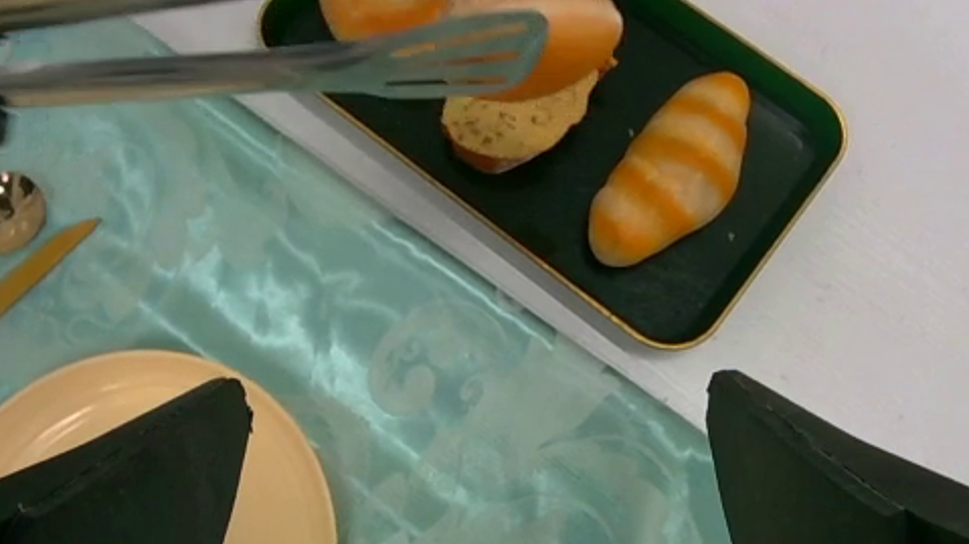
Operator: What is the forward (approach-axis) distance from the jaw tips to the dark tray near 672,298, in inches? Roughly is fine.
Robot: Approx. 8 in.
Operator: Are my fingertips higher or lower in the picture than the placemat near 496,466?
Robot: The fingertips are higher in the picture.
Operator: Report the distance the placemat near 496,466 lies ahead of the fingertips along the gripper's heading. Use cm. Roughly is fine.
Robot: The placemat near 496,466: 11 cm.
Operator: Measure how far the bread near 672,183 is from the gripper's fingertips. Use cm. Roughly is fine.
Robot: The fingertips are 29 cm from the bread near 672,183.
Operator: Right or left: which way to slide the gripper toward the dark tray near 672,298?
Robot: Hmm, right.
